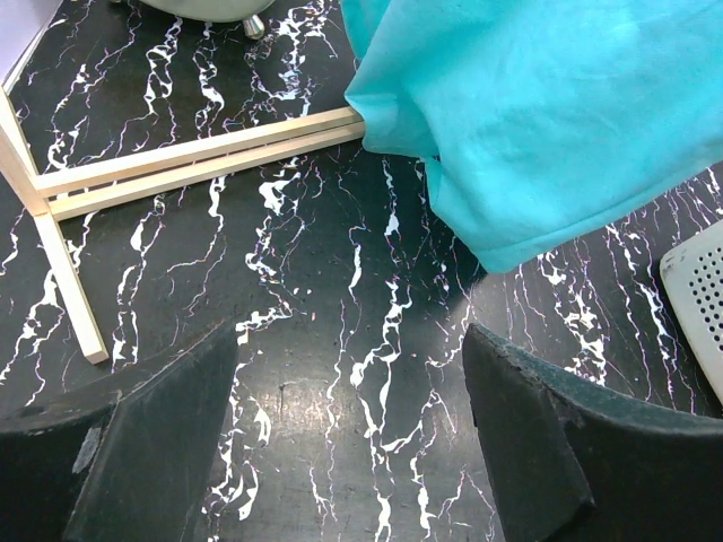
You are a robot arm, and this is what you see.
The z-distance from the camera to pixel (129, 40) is 47.8 cm.
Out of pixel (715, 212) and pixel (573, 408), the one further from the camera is pixel (715, 212).
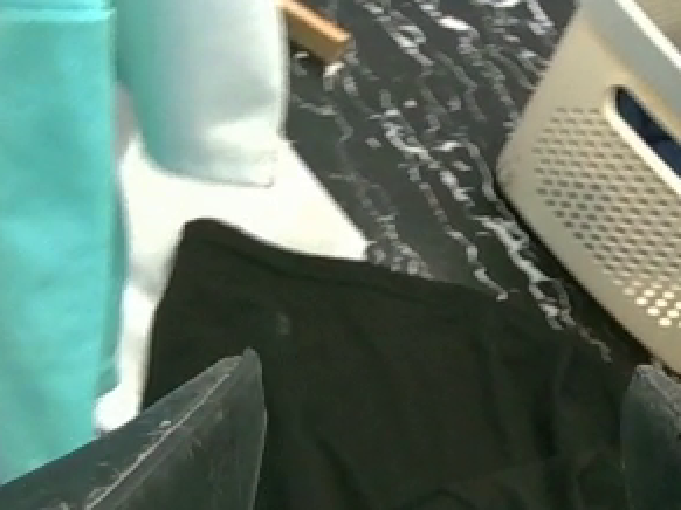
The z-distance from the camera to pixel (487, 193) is 67.3 cm.
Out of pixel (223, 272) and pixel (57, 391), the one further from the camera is pixel (223, 272).
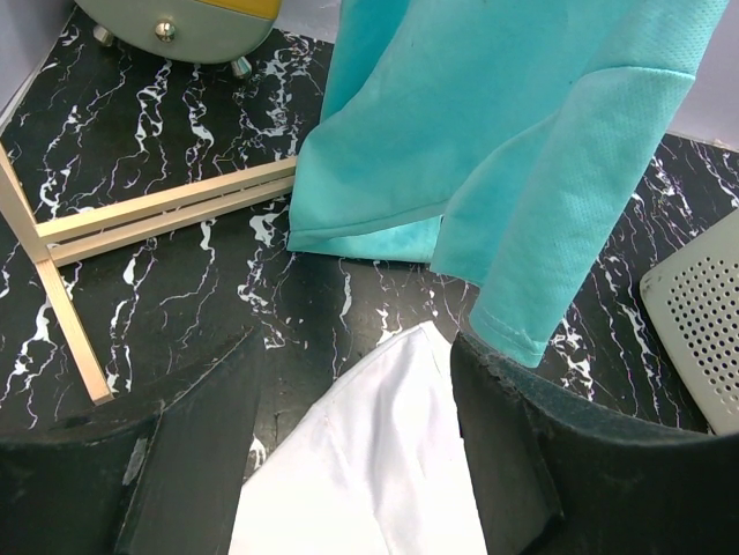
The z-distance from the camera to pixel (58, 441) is 5.7 cm.
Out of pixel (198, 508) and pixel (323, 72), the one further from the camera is pixel (323, 72).
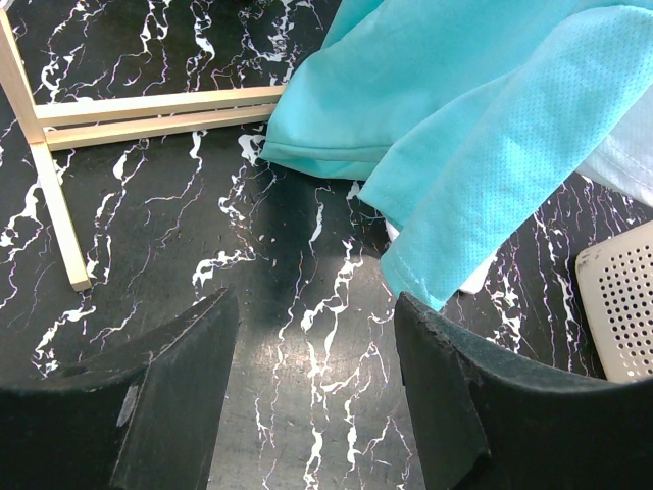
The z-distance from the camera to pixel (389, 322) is 41.2 cm.
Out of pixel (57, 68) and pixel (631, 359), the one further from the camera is pixel (631, 359).
